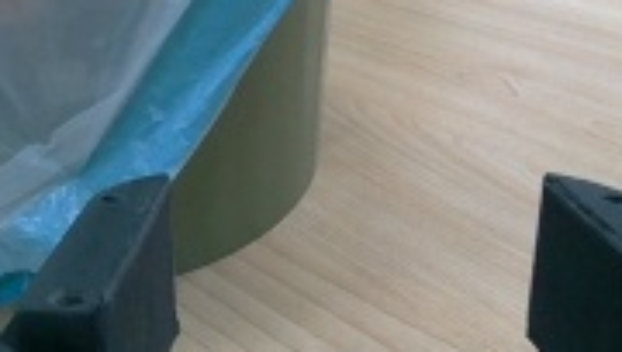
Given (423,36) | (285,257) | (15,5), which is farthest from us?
(423,36)

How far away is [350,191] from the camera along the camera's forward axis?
294mm

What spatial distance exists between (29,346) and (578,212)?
66 millimetres

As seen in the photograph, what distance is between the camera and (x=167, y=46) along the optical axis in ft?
0.651

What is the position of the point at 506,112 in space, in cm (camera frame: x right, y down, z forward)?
(8.7, -2.8, 33.9)

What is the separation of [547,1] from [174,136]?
0.303 m

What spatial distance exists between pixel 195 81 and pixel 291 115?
54 mm

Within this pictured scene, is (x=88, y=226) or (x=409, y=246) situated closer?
(x=88, y=226)

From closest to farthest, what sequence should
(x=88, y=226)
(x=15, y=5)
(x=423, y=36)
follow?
(x=88, y=226) < (x=15, y=5) < (x=423, y=36)

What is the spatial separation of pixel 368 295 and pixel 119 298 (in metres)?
0.178

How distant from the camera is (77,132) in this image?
0.664 feet

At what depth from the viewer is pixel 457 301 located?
244 millimetres

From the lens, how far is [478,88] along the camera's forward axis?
1.172ft

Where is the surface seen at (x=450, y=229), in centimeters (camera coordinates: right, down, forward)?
(5.0, 1.9, 27.4)

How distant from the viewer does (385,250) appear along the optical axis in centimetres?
26.5

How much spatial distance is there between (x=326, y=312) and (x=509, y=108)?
150mm

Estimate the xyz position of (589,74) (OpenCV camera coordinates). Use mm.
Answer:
(133, -49, 364)

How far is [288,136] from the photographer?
254 mm

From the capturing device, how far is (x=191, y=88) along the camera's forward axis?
20.2 centimetres

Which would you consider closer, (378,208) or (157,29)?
(157,29)

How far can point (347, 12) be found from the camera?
0.435 metres

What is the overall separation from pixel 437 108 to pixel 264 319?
0.482 feet
